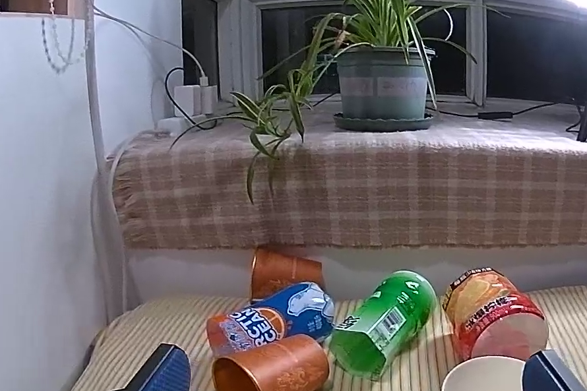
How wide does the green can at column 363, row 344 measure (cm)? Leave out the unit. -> 5.8
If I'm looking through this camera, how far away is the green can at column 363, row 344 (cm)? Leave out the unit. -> 35.7
